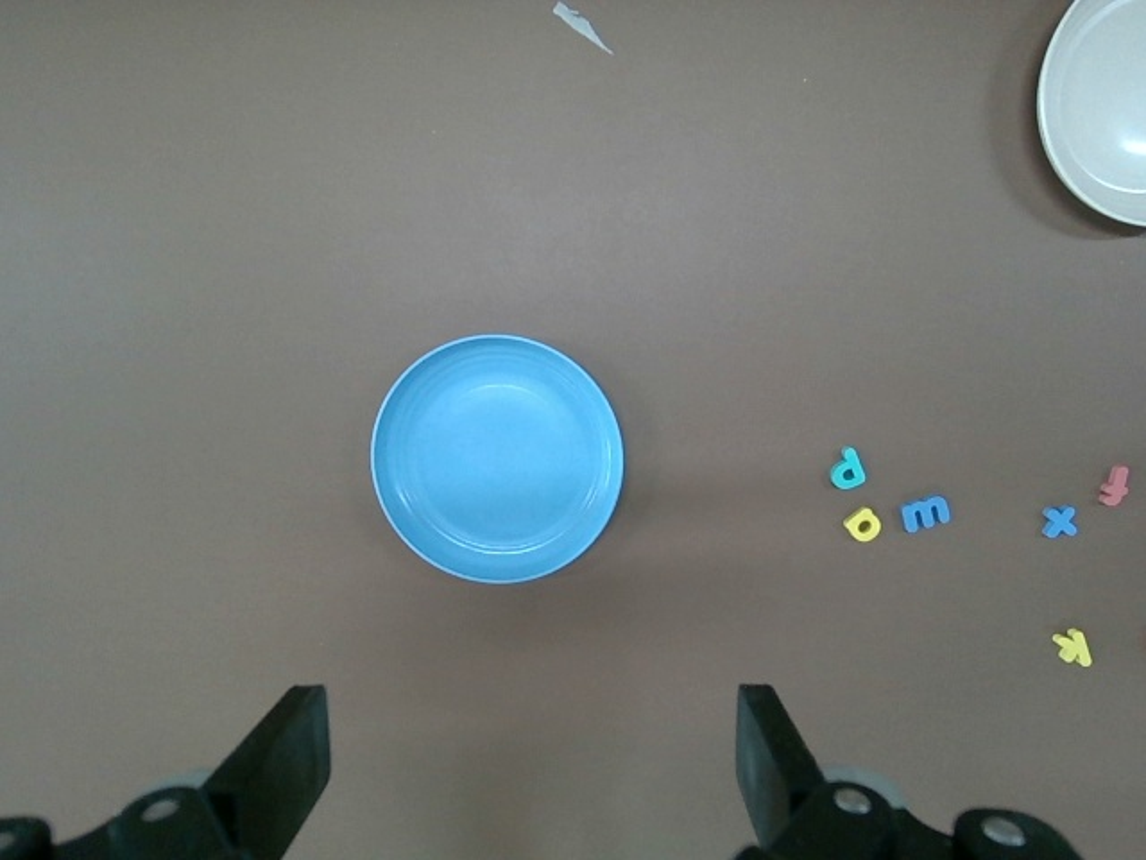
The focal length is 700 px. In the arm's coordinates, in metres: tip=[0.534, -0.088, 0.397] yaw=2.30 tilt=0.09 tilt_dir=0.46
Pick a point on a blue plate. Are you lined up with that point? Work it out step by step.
Blue plate: pixel (500, 459)
Where the gripper would land: (577, 429)
Error right in the image ~ -0.062 m
Error up in the image ~ -0.023 m
Image right, in the arm's axes = (cos(yaw), sin(yaw)) = (cos(2.30), sin(2.30)) = (-0.666, 0.746)
Image up, in the arm's axes = (-sin(yaw), cos(yaw)) = (-0.746, -0.666)
Move = error right * image right + error up * image up = -0.062 * (-0.666, 0.746) + (-0.023) * (-0.746, -0.666) = (0.058, -0.031) m
Target = tip + move = (0.534, -0.088) + (0.058, -0.031) = (0.592, -0.119) m
Distance to move = sqrt(0.058**2 + (-0.031)**2) = 0.066 m
Lined up (within 0.02 m)? 0.066 >= 0.02, so no
